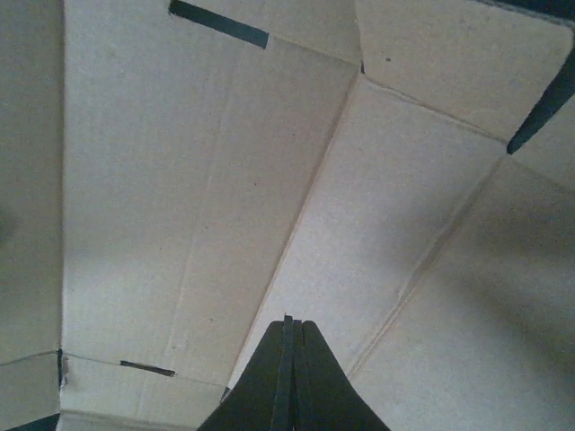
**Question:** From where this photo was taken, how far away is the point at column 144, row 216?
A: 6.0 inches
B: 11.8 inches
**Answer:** A

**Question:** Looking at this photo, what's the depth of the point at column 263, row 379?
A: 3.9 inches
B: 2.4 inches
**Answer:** B

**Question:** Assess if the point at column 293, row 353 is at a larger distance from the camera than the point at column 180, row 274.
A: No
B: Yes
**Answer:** A

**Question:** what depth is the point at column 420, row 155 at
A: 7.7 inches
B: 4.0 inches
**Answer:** B

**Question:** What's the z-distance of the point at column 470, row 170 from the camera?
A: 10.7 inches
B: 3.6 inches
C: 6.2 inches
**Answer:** B

